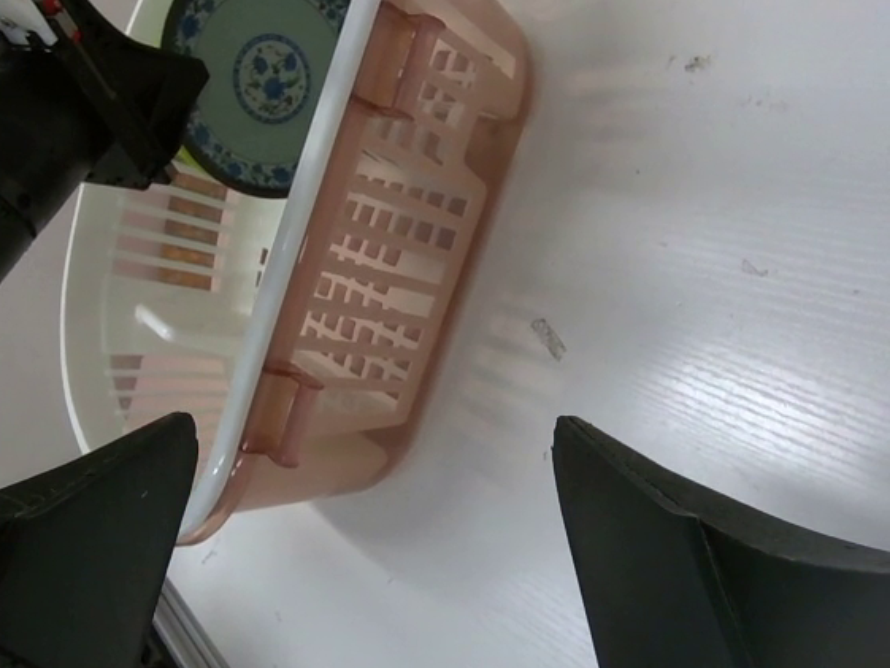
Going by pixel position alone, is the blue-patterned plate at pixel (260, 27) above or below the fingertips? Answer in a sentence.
In the picture, the blue-patterned plate at pixel (260, 27) is above the fingertips.
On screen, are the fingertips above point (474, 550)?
Yes.
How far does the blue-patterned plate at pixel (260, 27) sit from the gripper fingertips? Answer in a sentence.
The blue-patterned plate at pixel (260, 27) is located 32.5 cm from the end effector's fingertips.
